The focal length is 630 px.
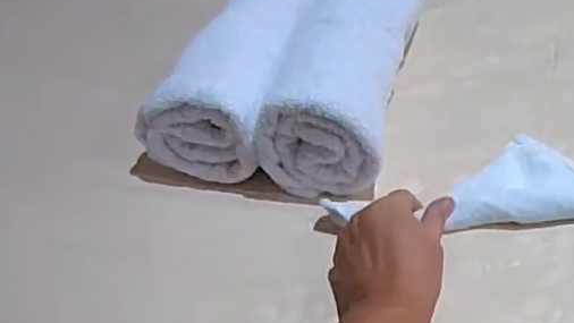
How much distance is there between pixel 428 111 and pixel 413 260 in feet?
0.709

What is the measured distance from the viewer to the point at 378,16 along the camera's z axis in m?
0.620

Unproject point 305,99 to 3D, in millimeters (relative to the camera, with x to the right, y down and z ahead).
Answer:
(16, -49, 496)

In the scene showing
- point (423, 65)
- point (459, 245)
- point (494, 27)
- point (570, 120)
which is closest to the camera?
point (459, 245)

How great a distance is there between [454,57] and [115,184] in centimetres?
37.8

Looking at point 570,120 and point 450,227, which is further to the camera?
point 570,120

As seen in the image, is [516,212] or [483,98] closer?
[516,212]

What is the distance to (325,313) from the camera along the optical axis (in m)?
0.472

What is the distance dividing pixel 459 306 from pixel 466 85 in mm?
273

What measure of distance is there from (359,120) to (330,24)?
0.454 ft

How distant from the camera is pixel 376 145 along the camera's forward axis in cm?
51.2

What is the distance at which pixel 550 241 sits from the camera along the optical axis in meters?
0.475

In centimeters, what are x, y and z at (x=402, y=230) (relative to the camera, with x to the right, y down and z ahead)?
(8.3, 4.9, 44.7)

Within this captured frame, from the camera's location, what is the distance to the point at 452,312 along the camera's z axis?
0.450m

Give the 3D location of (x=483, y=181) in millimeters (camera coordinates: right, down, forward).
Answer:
(166, 17, 515)

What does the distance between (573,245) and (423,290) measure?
0.133 m

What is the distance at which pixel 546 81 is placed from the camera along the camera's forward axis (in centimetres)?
64.0

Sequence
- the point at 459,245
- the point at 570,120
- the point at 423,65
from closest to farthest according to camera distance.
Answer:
the point at 459,245 → the point at 570,120 → the point at 423,65

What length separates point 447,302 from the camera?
0.456m

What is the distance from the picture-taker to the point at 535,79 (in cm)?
64.3

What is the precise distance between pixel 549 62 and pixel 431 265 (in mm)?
344

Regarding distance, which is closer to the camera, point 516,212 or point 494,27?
point 516,212

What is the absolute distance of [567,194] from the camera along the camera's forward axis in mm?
498
